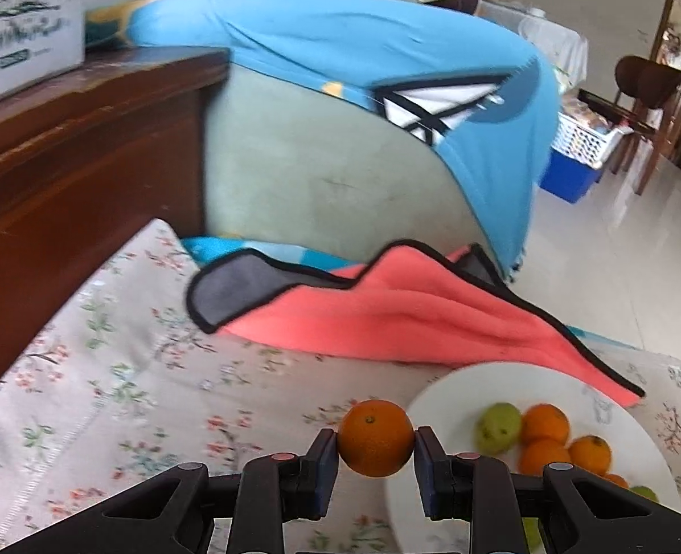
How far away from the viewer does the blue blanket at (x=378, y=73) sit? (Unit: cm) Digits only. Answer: 31.0
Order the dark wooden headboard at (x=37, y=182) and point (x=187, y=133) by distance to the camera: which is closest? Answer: dark wooden headboard at (x=37, y=182)
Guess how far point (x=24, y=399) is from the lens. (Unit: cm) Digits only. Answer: 19.7
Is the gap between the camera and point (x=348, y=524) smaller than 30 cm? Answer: Yes
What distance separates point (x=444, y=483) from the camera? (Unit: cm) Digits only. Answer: 9.0
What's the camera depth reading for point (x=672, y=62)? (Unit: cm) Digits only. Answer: 307.1
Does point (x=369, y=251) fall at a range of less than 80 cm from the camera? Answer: Yes
